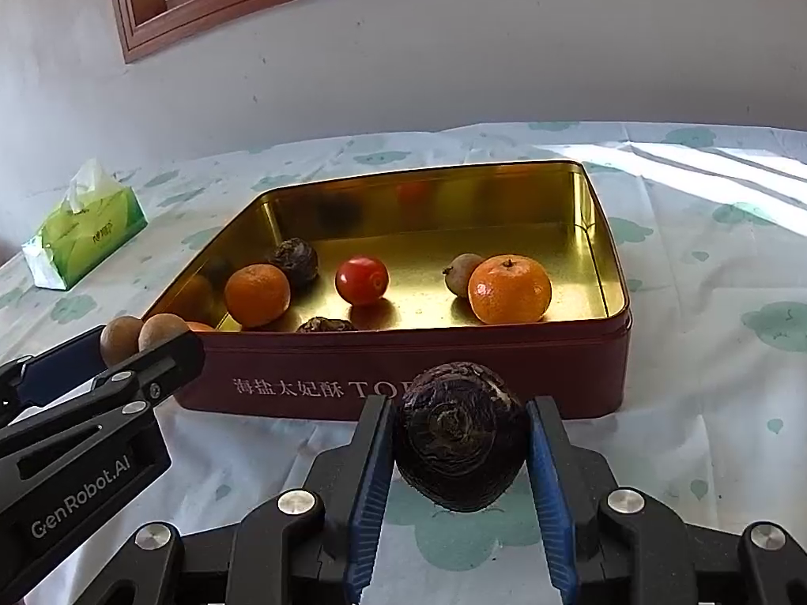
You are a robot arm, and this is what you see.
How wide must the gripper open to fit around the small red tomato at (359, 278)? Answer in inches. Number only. 1.2
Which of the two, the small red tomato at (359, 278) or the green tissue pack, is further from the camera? green tissue pack
